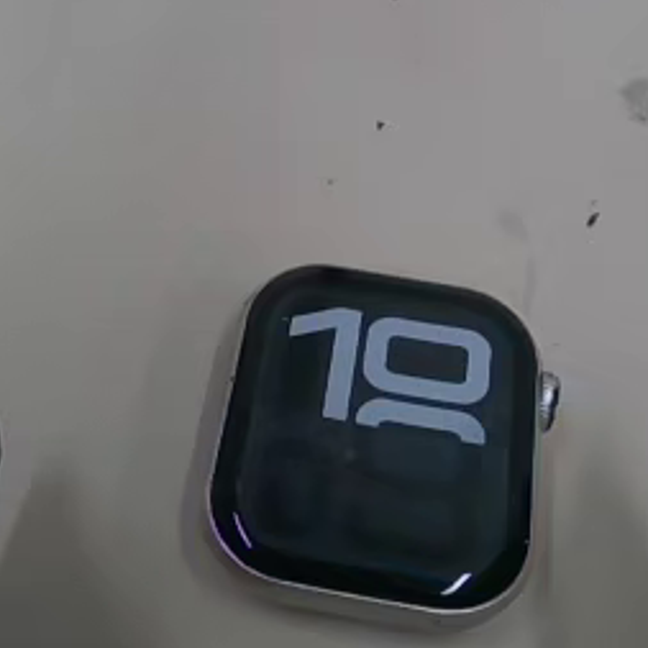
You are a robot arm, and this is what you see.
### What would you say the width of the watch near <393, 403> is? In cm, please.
around 3.5 centimetres

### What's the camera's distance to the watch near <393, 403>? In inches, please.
around 4.5 inches

